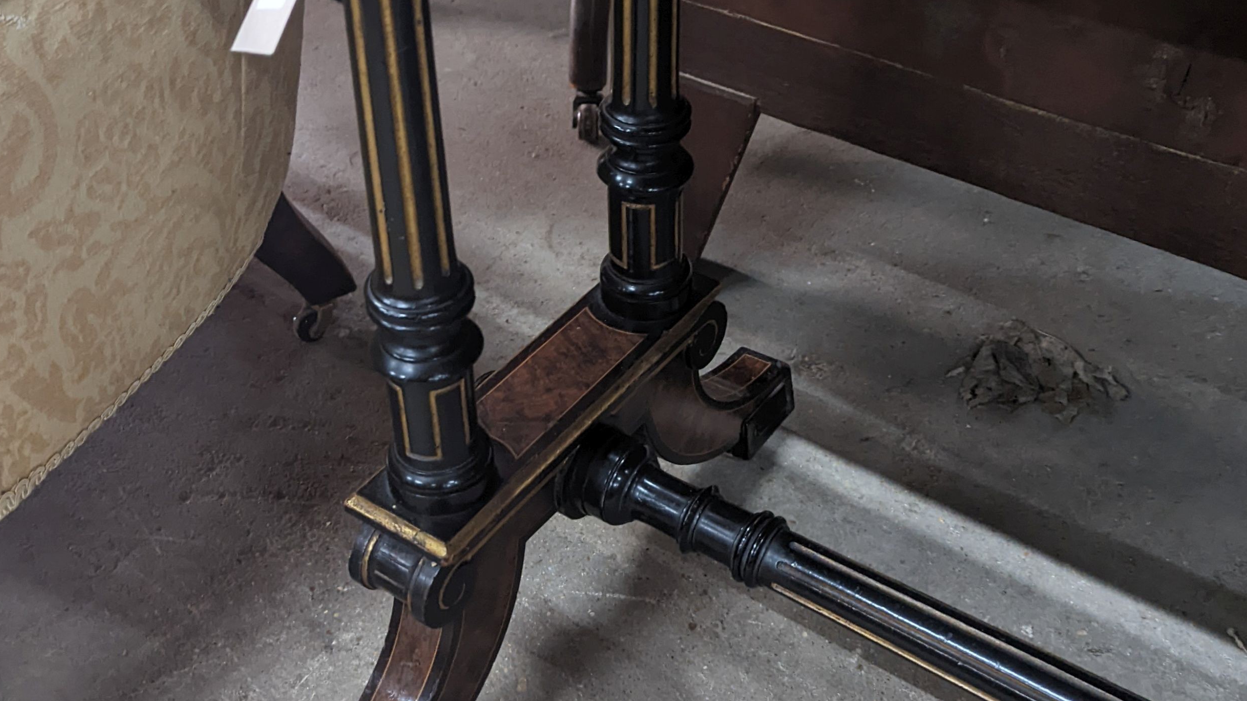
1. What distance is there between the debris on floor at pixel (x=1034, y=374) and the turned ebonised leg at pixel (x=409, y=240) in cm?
53.6
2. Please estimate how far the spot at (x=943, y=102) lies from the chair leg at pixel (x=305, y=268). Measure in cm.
43.1
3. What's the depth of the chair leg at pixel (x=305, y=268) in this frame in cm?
120.9
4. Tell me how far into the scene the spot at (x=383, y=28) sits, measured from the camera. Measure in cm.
73.2
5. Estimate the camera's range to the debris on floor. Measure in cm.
117.4
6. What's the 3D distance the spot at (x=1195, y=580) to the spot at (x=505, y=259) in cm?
52.3
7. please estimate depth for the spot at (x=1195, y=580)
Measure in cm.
104.3
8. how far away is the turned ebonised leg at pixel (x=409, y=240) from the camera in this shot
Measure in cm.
78.4
